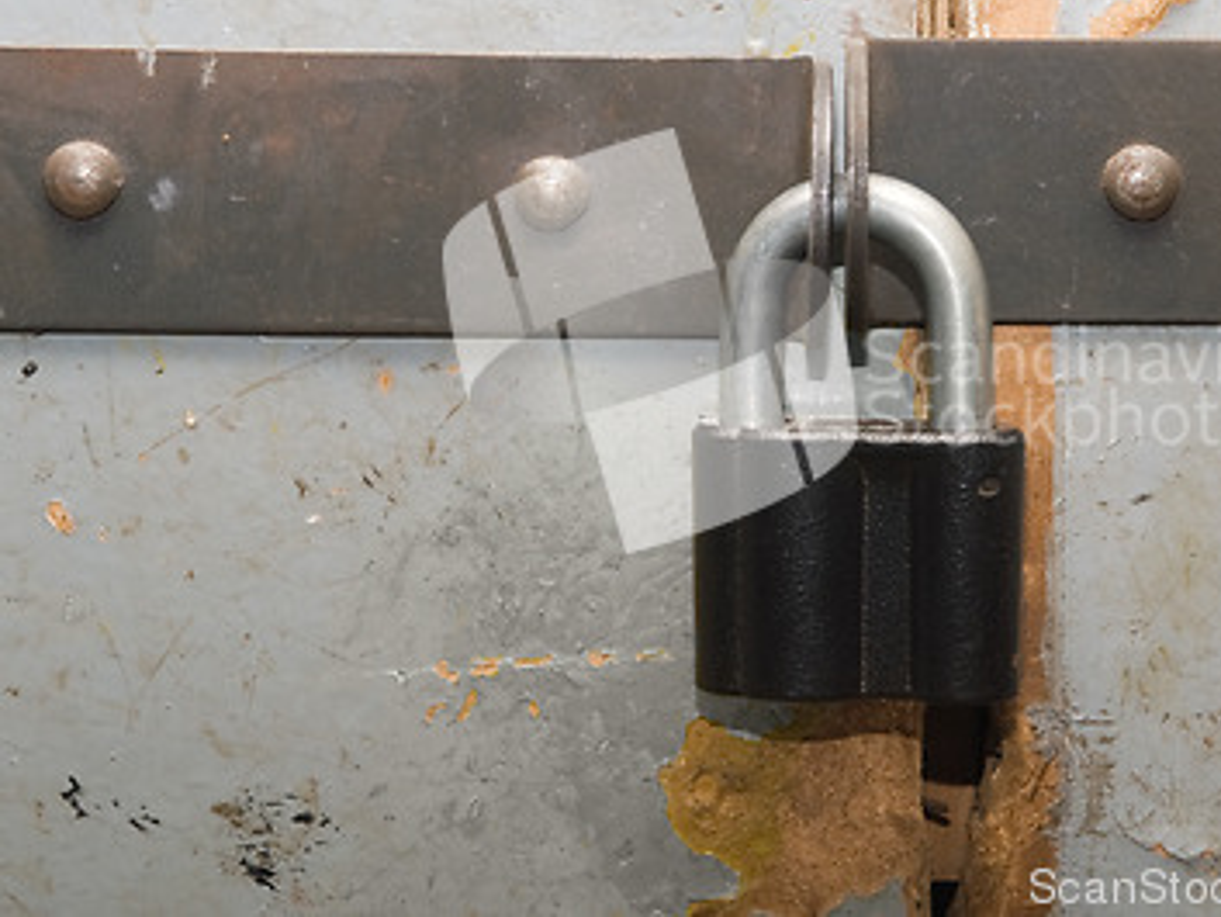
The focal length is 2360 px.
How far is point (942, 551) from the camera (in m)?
0.430
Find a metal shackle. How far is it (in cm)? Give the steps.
Location: (939, 302)
Opposite edges: (728, 299), (987, 306)
Apparent span = √((987 - 728)² + (306 - 299)²) = 259 px
Physical span ≈ 4.8 cm
Depth = focal length · physical span / apparent span = 2360 · 4.8 / 259 = 43.7 cm
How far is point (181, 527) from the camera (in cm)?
48.6
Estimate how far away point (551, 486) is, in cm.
48.9
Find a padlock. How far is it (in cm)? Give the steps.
Location: (859, 496)
Opposite edges: (852, 697), (873, 178)
Apparent span = √((873 - 852)² + (697 - 178)²) = 519 px
Physical span ≈ 9.5 cm
Depth = focal length · physical span / apparent span = 2360 · 9.5 / 519 = 43.2 cm
